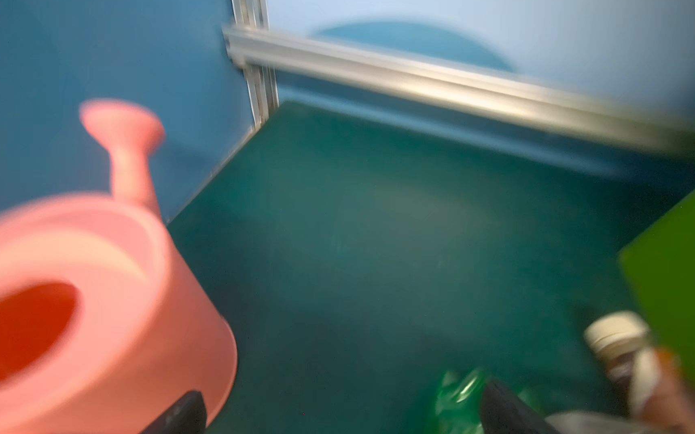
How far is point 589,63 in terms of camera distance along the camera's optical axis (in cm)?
31.5

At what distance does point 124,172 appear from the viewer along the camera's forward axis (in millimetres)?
163

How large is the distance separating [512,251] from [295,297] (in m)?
0.22

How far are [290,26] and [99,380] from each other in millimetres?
416

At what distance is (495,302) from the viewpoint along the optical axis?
240 millimetres

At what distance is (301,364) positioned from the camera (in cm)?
19.3

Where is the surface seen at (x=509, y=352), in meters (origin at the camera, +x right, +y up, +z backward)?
(0.129, -0.101, -0.212)

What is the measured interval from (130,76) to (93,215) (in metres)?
0.20

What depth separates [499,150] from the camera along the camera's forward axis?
1.276ft

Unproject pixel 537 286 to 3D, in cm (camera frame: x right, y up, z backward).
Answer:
(17.6, -6.1, -25.4)

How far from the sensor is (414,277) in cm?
24.9

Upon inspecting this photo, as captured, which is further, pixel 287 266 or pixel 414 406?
pixel 287 266

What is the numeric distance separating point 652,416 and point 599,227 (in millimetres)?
197

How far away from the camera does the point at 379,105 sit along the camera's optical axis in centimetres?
40.9

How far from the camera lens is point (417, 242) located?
0.903 ft

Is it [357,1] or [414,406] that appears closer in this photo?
[414,406]

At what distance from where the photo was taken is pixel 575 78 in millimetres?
325

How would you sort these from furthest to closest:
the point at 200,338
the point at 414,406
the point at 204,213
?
the point at 204,213
the point at 414,406
the point at 200,338

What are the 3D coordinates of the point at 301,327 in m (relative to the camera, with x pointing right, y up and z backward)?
(-0.037, -0.083, -0.211)

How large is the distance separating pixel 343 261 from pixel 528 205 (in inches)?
8.99

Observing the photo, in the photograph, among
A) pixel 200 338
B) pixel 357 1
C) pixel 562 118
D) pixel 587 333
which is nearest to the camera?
pixel 200 338

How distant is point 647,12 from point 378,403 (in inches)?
15.88

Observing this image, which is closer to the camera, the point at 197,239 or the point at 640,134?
the point at 197,239
